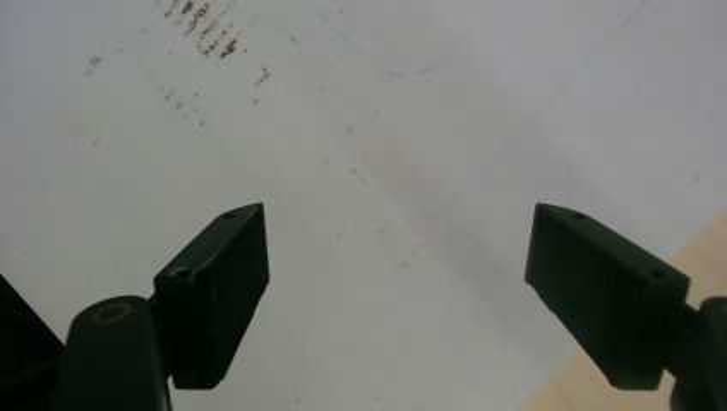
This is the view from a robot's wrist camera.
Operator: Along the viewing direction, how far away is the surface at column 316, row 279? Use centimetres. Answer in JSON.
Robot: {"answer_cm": 25.2}
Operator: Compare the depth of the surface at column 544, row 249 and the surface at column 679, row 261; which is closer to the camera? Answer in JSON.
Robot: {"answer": "surface at column 544, row 249"}
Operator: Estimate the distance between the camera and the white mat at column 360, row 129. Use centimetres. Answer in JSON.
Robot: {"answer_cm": 25.2}
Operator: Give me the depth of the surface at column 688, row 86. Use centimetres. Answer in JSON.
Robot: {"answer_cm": 23.3}
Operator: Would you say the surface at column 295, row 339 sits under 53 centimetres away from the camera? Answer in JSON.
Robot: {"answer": true}
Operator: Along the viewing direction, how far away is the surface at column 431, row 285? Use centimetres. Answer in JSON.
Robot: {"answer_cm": 24.4}
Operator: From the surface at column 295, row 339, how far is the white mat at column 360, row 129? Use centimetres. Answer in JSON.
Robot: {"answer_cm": 14.9}
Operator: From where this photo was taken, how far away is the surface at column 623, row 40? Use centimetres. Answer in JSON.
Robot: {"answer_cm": 23.8}
